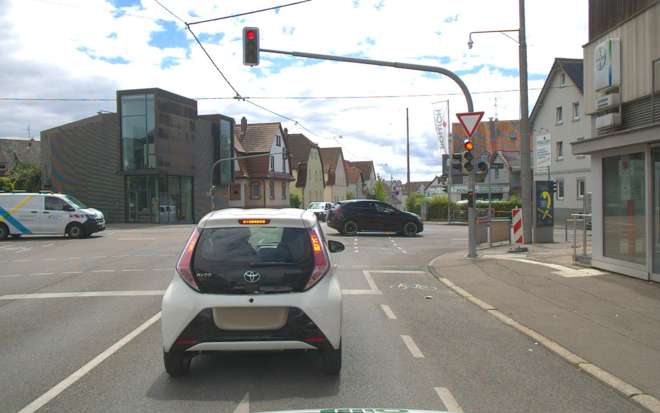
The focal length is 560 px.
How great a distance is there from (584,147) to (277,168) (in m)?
55.1

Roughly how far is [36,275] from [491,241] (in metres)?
15.3

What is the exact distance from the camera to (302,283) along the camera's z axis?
16.1ft

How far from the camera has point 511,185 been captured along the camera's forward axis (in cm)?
5468

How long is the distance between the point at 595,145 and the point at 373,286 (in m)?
5.19

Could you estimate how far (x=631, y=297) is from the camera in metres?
8.58

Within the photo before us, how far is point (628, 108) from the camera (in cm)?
1037

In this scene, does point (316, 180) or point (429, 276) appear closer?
point (429, 276)

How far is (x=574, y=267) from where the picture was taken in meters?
12.0

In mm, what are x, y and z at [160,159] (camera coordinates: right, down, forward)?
(-13221, -3116, 41812)

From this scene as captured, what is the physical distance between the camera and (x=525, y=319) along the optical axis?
759 centimetres

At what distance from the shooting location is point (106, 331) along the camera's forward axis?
6.79 m

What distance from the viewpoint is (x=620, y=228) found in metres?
11.1

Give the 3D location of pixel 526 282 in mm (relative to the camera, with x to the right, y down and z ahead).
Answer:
(3579, 1413, 10375)

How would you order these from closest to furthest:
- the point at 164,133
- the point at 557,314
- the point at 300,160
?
the point at 557,314, the point at 164,133, the point at 300,160

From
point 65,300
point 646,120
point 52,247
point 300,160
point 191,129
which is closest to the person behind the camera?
point 65,300

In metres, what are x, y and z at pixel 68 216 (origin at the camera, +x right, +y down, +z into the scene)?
(-11.84, 0.55, 24.61)

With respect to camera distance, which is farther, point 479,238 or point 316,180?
point 316,180

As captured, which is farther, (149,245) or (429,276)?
(149,245)

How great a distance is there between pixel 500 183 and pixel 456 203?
33.6ft

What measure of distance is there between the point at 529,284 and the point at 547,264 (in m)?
2.75

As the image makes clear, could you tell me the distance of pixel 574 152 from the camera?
11924mm

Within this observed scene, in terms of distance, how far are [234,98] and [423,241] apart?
42.0 feet
